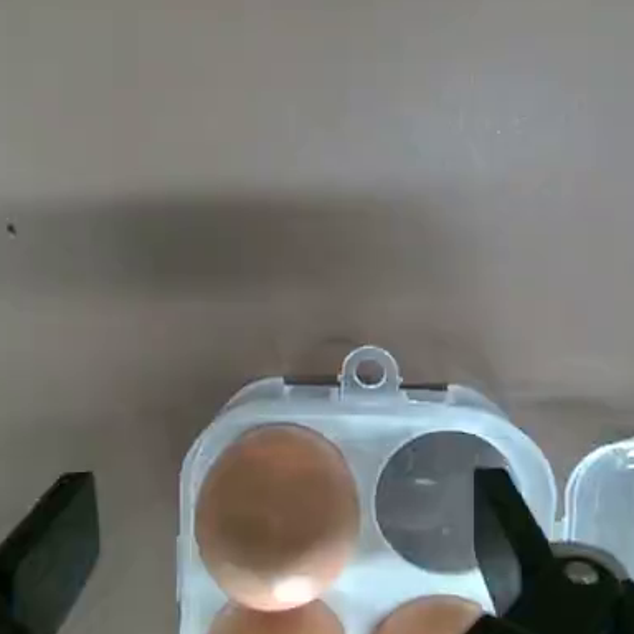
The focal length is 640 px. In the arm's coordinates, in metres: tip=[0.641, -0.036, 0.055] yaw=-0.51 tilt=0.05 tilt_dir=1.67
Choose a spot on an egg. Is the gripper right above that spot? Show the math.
Egg: pixel (276, 512)
Spot straight below the gripper: (293, 459)
Gap right in the image ≈ -0.004 m
Gap up in the image ≈ -0.011 m
Image right, in the arm's axes = (cos(yaw), sin(yaw)) = (cos(-0.51), sin(-0.51)) = (0.873, -0.488)
Image up, in the arm's axes = (-sin(yaw), cos(yaw)) = (0.488, 0.873)
Move = gap right × image right + gap up × image up = -0.004 × (0.873, -0.488) + (-0.011) × (0.488, 0.873) = (-0.009, -0.008) m
Goal = tip + move = (0.641, -0.036) + (-0.009, -0.008) = (0.632, -0.044) m
Length of the move = √((-0.009)² + (-0.008)²) = 0.012 m
Lined up (within 0.02 m)? 0.012 < 0.02, so yes
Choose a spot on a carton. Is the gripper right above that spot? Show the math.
Carton: pixel (367, 487)
Spot straight below the gripper: (293, 459)
Gap right in the image ≈ 0.019 m
Gap up in the image ≈ -0.013 m
Image right, in the arm's axes = (cos(yaw), sin(yaw)) = (cos(-0.51), sin(-0.51)) = (0.873, -0.488)
Image up, in the arm's axes = (-sin(yaw), cos(yaw)) = (0.488, 0.873)
Move = gap right × image right + gap up × image up = 0.019 × (0.873, -0.488) + (-0.013) × (0.488, 0.873) = (0.010, -0.021) m
Goal = tip + move = (0.641, -0.036) + (0.010, -0.021) = (0.651, -0.057) m
Length of the move = √(0.010² + (-0.021)²) = 0.023 m
Lined up (within 0.02 m)? 0.023 ≥ 0.02, so no
